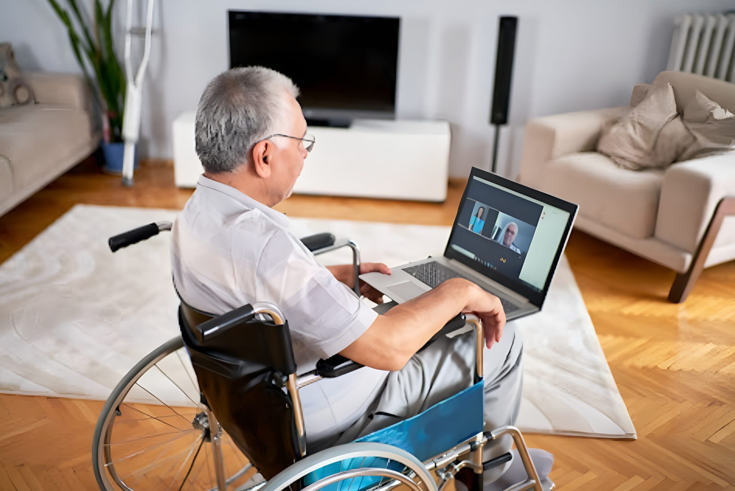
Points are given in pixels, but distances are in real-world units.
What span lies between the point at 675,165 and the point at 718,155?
15cm

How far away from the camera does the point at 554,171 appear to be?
298 cm

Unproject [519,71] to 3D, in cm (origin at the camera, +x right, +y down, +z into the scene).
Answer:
(88, -101, 378)

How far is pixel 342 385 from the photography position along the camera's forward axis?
4.10ft

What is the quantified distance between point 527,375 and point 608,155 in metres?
1.16

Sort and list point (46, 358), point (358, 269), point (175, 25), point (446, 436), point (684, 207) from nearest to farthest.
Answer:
1. point (446, 436)
2. point (358, 269)
3. point (46, 358)
4. point (684, 207)
5. point (175, 25)

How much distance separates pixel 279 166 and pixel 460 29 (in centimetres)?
288

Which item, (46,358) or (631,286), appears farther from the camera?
(631,286)

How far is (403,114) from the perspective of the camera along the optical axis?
393cm

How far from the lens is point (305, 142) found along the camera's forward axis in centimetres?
122

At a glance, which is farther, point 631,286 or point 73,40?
point 73,40

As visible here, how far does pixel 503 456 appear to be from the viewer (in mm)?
1379

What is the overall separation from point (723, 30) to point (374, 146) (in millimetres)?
1735

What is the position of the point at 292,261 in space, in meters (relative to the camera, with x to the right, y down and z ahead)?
(-0.12, 0.02, 1.02)

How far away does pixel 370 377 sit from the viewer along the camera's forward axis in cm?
129

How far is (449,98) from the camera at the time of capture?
387 cm

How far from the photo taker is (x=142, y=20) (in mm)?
3861

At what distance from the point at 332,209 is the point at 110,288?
1324mm

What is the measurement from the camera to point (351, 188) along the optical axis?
366 centimetres

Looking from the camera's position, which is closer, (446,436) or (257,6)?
(446,436)

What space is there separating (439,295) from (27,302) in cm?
186

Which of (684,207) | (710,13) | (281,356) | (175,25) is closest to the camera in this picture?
(281,356)

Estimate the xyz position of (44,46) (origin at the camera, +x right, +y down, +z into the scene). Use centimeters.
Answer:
(-200, -123, 397)
